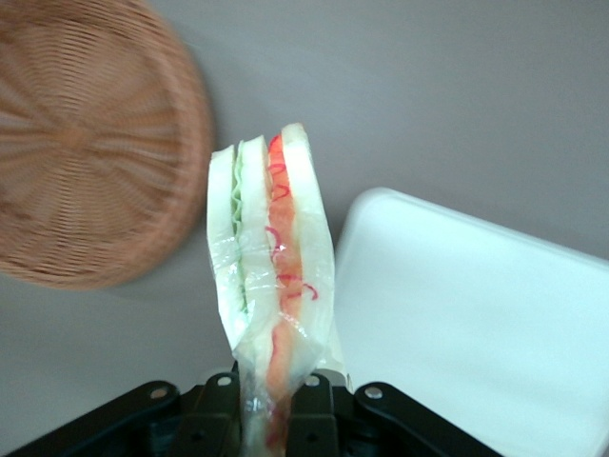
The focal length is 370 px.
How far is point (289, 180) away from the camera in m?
0.14

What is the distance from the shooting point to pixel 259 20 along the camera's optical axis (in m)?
0.36

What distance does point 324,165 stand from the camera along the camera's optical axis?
0.39 m

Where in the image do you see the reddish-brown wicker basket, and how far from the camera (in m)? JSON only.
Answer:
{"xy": [87, 142], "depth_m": 0.371}

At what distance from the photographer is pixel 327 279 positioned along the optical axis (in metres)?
0.13

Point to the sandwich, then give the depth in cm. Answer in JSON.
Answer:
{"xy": [271, 276], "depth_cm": 13.2}

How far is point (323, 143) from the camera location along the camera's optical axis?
38.1 centimetres

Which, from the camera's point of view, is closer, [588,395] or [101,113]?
[101,113]

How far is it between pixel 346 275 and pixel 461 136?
18.8 centimetres

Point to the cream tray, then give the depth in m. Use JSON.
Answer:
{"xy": [476, 324], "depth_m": 0.417}

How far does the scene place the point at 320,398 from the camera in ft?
0.35

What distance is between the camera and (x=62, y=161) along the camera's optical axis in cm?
37.6

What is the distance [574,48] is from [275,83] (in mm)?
292

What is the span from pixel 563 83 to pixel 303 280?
382 millimetres

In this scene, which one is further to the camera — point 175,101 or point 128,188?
point 128,188

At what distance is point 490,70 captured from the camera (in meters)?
0.36

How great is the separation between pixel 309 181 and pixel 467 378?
0.39 meters

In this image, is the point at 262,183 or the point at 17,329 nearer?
the point at 262,183

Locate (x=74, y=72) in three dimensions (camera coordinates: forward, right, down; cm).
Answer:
(35.9, -22.7, -15.7)

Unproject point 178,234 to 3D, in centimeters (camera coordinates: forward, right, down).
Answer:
(34.9, -12.2, 0.1)
